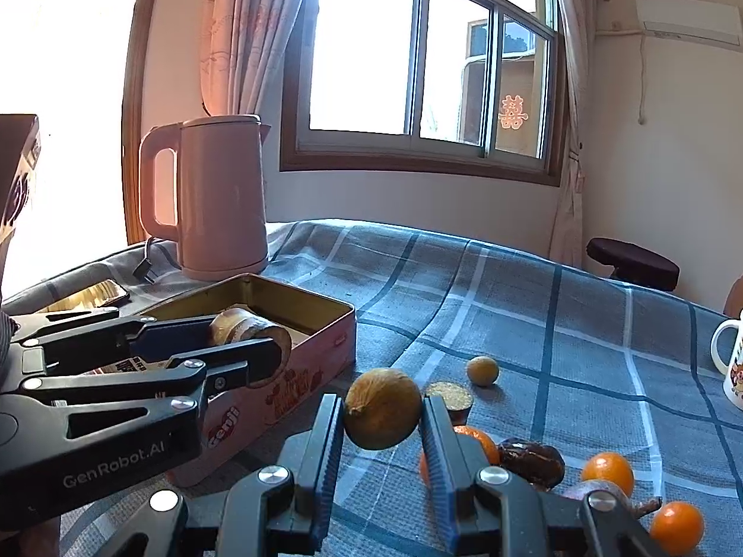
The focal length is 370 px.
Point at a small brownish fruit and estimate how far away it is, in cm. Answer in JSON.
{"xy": [383, 401], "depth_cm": 11.3}
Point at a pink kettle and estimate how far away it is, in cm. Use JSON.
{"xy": [212, 190], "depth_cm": 43.6}
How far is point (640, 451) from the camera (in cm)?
21.5
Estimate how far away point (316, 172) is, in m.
1.255
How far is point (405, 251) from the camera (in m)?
0.506
